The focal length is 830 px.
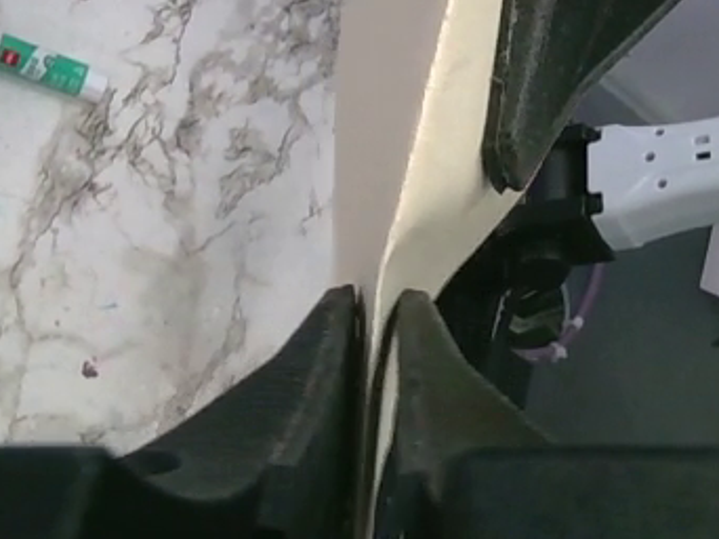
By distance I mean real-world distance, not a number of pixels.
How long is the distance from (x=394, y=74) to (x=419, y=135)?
0.053 feet

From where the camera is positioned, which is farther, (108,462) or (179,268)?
(179,268)

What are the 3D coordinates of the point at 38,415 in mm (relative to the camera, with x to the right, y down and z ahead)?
(-162, 73, 434)

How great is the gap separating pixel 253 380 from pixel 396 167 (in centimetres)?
4.5

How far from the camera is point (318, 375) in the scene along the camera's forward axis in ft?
0.34

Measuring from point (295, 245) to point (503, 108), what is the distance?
0.41 m

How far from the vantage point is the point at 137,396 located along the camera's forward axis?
46.3 cm

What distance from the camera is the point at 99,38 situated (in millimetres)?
511

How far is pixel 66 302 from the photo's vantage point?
0.46 m

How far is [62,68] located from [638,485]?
490 mm

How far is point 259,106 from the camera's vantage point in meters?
0.56

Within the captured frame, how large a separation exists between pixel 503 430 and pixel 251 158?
0.48 meters

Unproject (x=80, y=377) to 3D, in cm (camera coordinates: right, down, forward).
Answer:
(-14.6, 5.6, 45.0)

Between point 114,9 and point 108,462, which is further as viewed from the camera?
point 114,9

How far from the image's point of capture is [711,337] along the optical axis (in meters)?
0.74

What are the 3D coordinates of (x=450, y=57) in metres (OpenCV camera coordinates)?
(0.014, -0.033, 0.127)

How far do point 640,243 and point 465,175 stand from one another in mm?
375

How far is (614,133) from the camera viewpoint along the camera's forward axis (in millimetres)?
482

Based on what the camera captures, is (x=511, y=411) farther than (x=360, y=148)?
No

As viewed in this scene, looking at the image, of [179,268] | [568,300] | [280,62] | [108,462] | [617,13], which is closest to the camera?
[108,462]

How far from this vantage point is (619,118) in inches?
30.44

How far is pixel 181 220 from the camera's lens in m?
0.51

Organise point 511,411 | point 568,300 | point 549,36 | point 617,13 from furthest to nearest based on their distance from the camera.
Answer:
point 568,300, point 617,13, point 549,36, point 511,411
